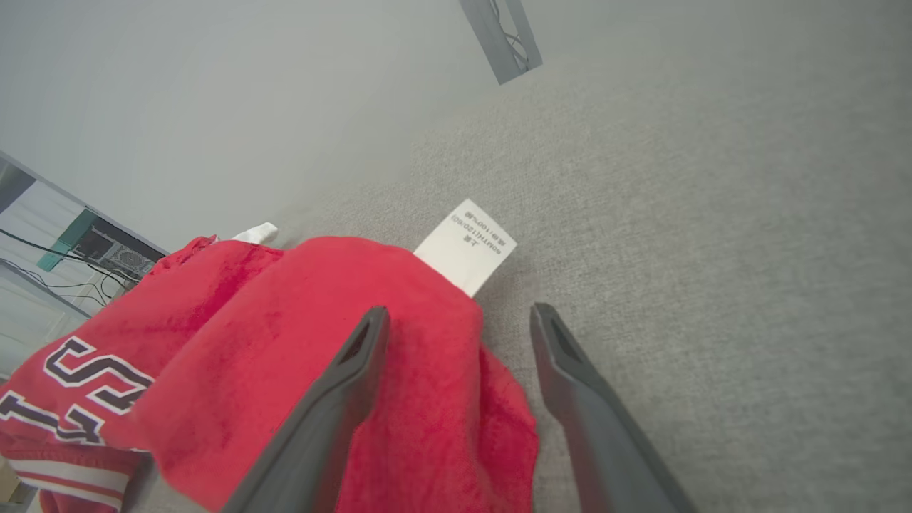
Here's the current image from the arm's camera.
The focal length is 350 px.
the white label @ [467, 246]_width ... 2.5 cm
